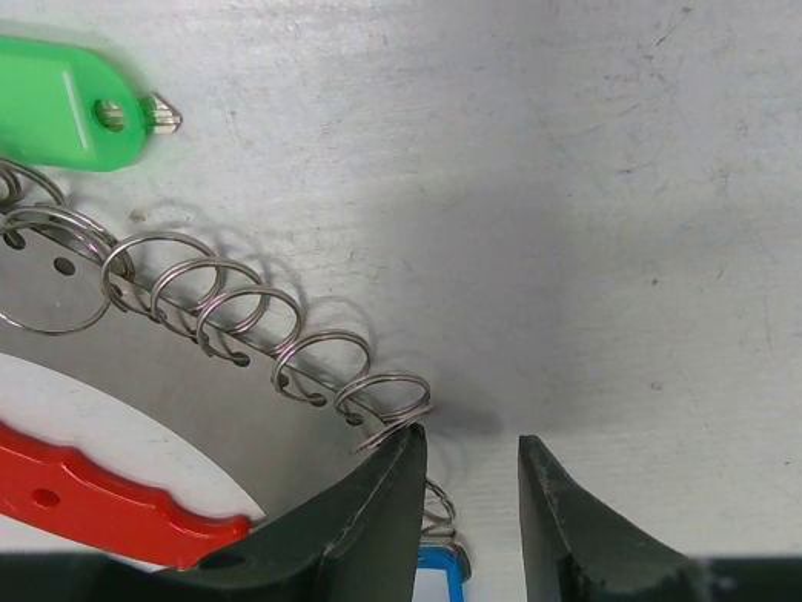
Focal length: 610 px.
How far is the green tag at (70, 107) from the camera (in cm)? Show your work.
Physical size ~ 2.1 cm
Edges: (64, 166), (77, 48)
Apparent size = sqrt((77 - 64)**2 + (166 - 48)**2) = 119 px
Distance from the camera = focal length * physical size / apparent size = 610 * 2.1 / 119 = 10.8 cm
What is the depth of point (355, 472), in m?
0.11
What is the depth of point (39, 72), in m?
0.11
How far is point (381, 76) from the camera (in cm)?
11.4
